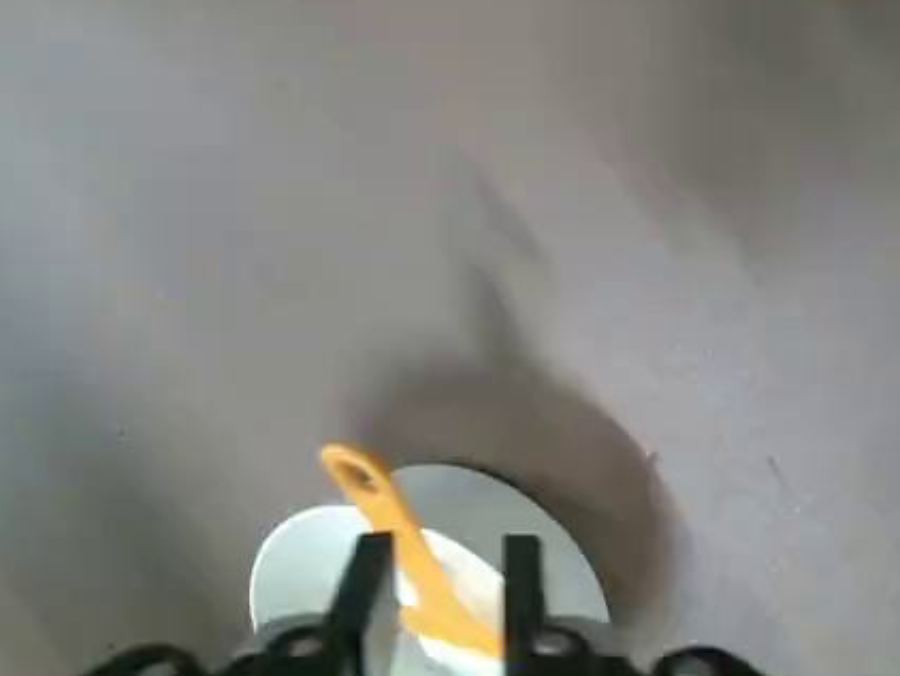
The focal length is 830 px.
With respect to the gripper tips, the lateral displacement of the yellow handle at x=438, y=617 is 8 mm left.
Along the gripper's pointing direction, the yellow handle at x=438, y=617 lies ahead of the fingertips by 68 mm.
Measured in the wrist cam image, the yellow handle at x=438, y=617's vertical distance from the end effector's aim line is 46 mm down.
